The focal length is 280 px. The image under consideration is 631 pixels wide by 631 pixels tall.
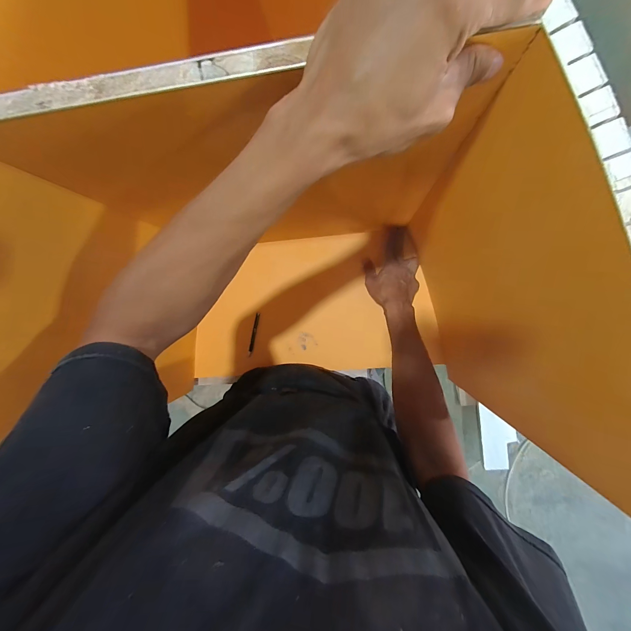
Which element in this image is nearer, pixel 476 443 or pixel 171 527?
pixel 171 527

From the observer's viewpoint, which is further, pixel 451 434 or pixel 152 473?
pixel 451 434

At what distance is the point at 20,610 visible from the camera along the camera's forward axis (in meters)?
0.138

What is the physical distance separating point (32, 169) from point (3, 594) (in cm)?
33.5

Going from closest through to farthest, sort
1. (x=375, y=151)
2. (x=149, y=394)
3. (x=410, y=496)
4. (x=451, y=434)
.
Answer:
(x=375, y=151), (x=149, y=394), (x=410, y=496), (x=451, y=434)

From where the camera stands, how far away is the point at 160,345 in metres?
0.273

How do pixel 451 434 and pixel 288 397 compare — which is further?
pixel 288 397

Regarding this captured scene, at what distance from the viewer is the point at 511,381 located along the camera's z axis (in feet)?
1.129

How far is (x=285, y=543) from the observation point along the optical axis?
20.1 centimetres

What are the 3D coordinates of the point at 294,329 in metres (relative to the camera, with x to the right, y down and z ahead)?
(-0.047, 0.031, 0.635)

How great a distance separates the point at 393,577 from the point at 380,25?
1.079 ft

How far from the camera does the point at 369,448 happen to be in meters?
0.339

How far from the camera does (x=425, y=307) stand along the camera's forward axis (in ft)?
1.940

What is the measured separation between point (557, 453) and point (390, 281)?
0.326m

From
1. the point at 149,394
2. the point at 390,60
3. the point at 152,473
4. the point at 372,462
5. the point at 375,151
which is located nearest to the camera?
the point at 390,60

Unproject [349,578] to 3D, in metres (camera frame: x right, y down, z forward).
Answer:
(0.023, 0.178, 0.191)

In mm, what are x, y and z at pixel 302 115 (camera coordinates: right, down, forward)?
(-8, -116, 164)

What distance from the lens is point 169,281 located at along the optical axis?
0.232 metres

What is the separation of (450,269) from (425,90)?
1.141 feet

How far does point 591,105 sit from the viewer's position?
16.3 cm

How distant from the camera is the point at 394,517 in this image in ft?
0.815

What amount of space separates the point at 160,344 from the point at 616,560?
6.928 feet

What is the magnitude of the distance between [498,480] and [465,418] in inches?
12.60
